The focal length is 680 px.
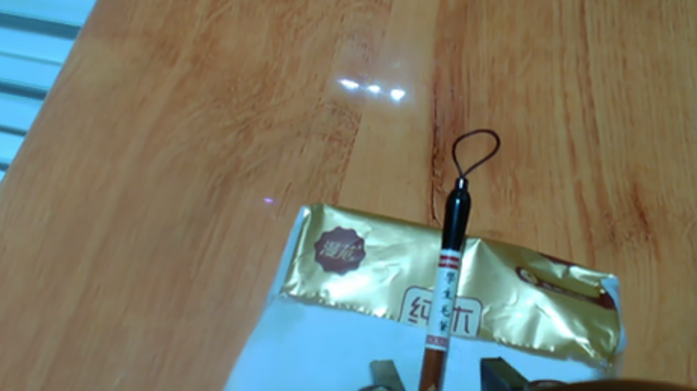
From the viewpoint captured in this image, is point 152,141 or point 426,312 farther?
point 152,141

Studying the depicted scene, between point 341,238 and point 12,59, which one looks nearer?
point 341,238

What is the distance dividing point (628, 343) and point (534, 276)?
7.4cm

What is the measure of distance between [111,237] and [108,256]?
10 mm

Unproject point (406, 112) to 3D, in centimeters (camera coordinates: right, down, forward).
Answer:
(2.9, -4.2, 34.9)

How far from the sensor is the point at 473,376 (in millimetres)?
234

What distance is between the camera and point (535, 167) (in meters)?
0.331

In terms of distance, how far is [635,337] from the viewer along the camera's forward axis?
291mm

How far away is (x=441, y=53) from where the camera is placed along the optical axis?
366mm

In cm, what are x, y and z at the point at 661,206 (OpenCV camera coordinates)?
(14.3, 0.5, 31.9)

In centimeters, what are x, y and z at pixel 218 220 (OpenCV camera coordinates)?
(-6.2, 1.2, 32.3)

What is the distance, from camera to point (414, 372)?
236 mm

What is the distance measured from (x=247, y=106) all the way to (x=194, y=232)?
7.5 centimetres

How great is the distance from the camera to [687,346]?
0.947 ft

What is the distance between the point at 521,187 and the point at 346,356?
0.442ft

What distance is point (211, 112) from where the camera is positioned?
35.3 cm

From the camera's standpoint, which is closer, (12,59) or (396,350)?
(396,350)

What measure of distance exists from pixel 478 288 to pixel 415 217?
3.16 inches

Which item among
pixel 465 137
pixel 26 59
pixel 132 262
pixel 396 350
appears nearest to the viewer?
pixel 396 350

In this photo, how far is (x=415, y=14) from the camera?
0.379 metres

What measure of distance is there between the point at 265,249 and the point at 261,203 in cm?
2.4

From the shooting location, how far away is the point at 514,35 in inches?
14.56

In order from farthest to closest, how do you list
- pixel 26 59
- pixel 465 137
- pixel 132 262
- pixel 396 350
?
pixel 26 59, pixel 465 137, pixel 132 262, pixel 396 350
